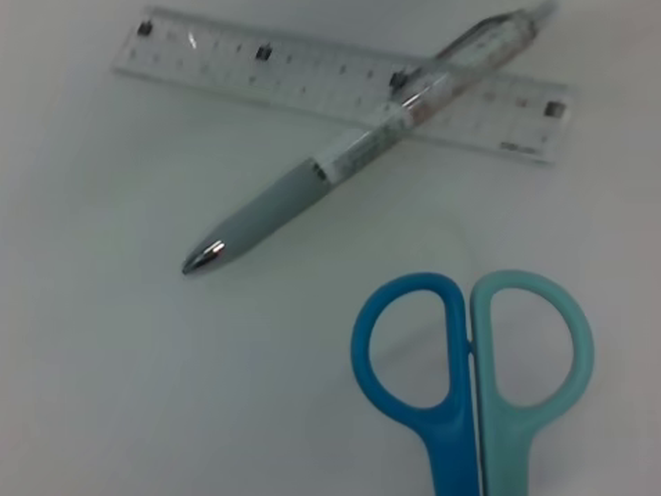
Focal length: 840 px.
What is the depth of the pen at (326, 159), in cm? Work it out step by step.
True span ~ 14.4 cm
Edges: (183, 266), (532, 8)
Apparent span = sqrt((532 - 183)**2 + (266 - 8)**2) = 434 px
Depth = focal length * true span / apparent span = 840 * 14.4 / 434 = 27.9 cm
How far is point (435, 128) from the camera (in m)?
0.28
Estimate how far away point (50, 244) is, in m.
0.29
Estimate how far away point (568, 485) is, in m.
0.23
